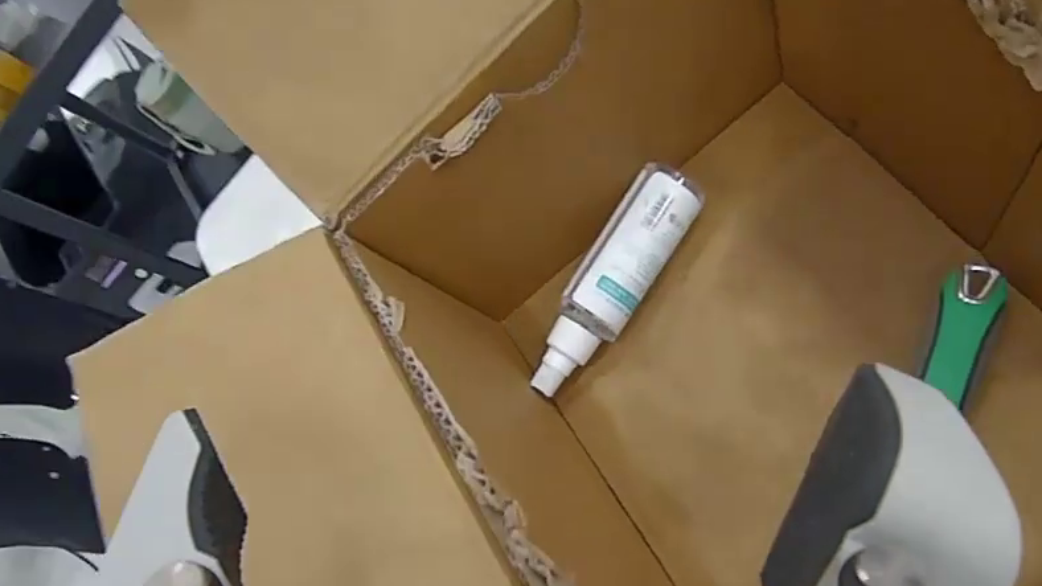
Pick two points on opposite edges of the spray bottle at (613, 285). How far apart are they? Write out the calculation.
Actual size ≈ 4.0 cm
Edge pixels: (581, 264), (642, 304)
Apparent size = √((642 − 581)² + (304 − 264)²) = 73 px
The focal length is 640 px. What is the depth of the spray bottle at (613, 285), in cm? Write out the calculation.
Distance = focal length × actual size ÷ apparent size = 640 × 4.0 ÷ 73 = 35.1 cm
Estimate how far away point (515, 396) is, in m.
0.33
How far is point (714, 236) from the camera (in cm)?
36.3
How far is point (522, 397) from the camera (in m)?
0.34
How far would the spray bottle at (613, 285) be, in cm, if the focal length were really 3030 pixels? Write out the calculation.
Distance = focal length × actual size ÷ apparent size = 3030 × 4.0 ÷ 73 = 166.0 cm
